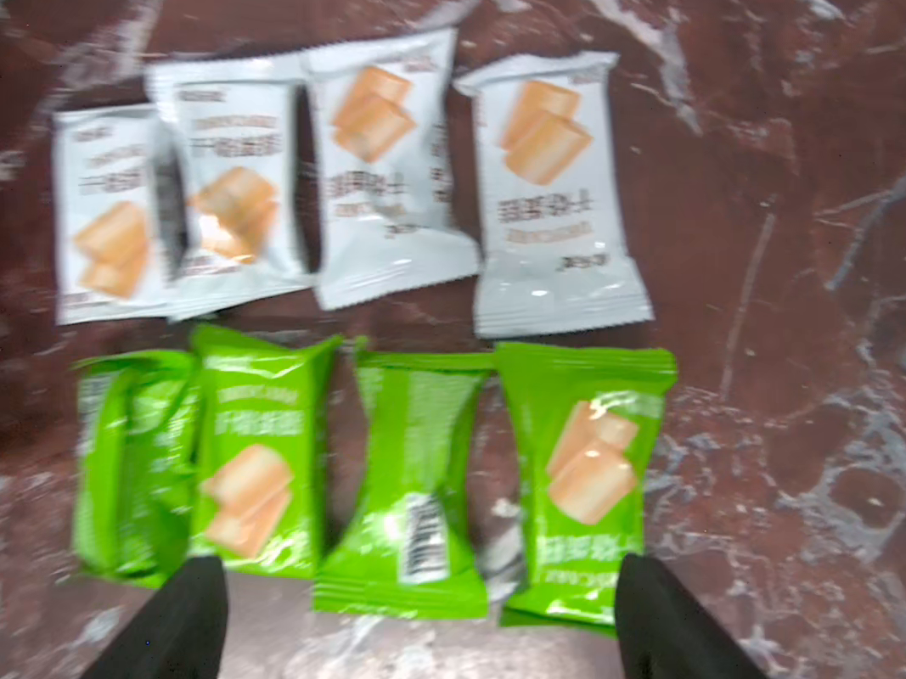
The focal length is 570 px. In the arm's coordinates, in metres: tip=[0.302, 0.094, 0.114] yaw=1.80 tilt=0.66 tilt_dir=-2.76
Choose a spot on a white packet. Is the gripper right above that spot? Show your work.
White packet: at (559, 279)
Where the gripper would land: (452, 489)
Offset right in the image: about 0.035 m
Offset up in the image: about 0.061 m
Image right, in the arm's axes = (cos(yaw), sin(yaw)) = (cos(1.80), sin(1.80)) = (-0.227, 0.974)
Image up, in the arm's axes = (-sin(yaw), cos(yaw)) = (-0.974, -0.227)
Move = offset right * image right + offset up * image up = 0.035 * (-0.227, 0.974) + 0.061 * (-0.974, -0.227) = (-0.067, 0.020) m
Target = tip + move = (0.302, 0.094) + (-0.067, 0.020) = (0.235, 0.114) m
Length of the move = sqrt((-0.067)^2 + 0.020^2) = 0.070 m
Lined up (within 0.02 m)? 0.070 >= 0.02, so no
